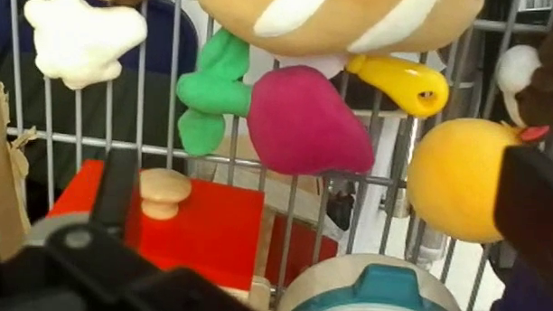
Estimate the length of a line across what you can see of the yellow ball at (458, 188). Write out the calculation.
True span ≈ 6.3 cm
Opposite edges: (449, 236), (473, 118)
Span in the image = √((473 − 449)² + (236 − 118)²) = 120 px
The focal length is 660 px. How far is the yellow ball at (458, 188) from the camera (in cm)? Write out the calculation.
Distance from the camera = focal length × true span / span in the image = 660 × 6.3 / 120 = 34.6 cm
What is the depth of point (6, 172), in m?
0.44
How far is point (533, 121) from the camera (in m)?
0.33
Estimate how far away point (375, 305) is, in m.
0.37
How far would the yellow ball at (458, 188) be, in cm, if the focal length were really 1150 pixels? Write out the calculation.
Distance from the camera = focal length × true span / span in the image = 1150 × 6.3 / 120 = 60.4 cm
